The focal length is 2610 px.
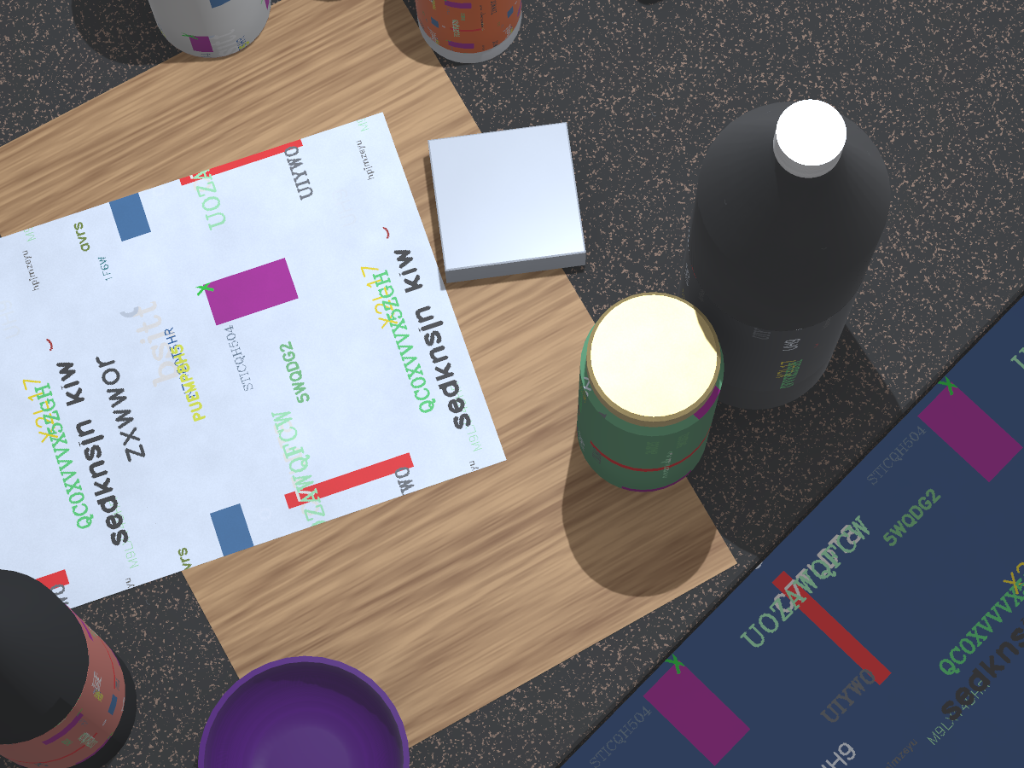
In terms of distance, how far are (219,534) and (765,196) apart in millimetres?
395

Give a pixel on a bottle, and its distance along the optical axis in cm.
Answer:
(782,244), 116.0 cm

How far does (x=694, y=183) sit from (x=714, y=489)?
0.567 feet

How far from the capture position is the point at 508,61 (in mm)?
1454

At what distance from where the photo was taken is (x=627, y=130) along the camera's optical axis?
56.81 inches

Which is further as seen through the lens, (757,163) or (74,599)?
(74,599)

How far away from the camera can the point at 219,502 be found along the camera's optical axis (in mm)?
1392

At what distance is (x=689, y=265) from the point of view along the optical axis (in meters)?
1.270

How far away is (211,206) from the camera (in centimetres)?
143.4

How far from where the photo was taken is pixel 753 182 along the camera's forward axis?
3.770 ft

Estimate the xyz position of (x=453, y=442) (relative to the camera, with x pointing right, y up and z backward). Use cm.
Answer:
(-3.1, -3.1, -139.8)

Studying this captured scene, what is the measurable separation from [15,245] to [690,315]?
40.0 centimetres

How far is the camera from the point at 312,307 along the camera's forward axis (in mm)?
1418

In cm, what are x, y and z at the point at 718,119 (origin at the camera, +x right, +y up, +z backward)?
(11.4, 14.6, -144.4)

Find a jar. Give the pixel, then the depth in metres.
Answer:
(648, 391), 1.247 metres

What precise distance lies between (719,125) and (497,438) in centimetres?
21.7

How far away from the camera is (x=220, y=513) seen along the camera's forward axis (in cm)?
139.0

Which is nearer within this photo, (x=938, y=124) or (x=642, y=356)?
(x=642, y=356)
